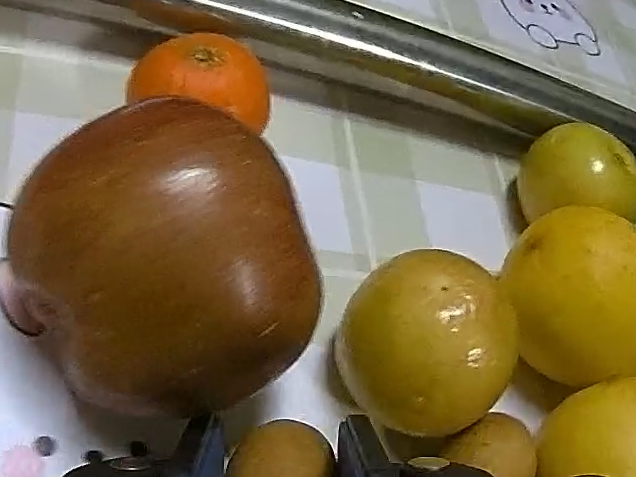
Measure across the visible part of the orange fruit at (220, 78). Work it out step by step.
True size: about 3.6 cm
Edge pixels: (140, 59), (268, 90)
Size in the image = sqrt((268 - 140)^2 + (90 - 59)^2) = 132 px
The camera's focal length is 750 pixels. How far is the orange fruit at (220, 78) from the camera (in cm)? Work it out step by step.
Distance from the camera = focal length * true size / size in the image = 750 * 3.6 / 132 = 20.5 cm
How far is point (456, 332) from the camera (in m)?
0.17
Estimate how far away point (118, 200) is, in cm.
13.3
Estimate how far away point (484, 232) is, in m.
0.26
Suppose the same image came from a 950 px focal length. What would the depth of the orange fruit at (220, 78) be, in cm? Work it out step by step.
Distance from the camera = focal length * true size / size in the image = 950 * 3.6 / 132 = 25.9 cm
